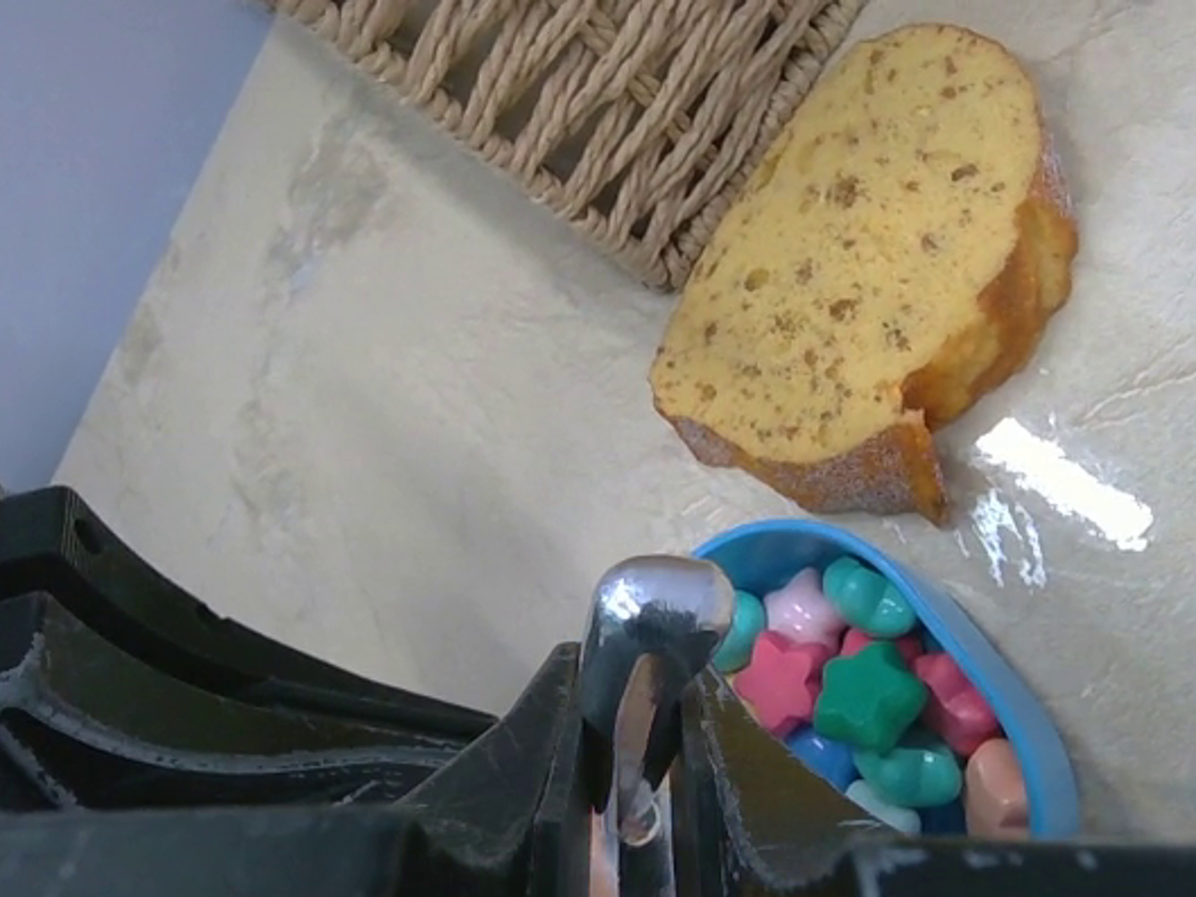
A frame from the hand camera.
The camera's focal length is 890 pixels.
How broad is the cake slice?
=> 8 cm.
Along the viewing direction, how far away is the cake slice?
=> 21 cm.
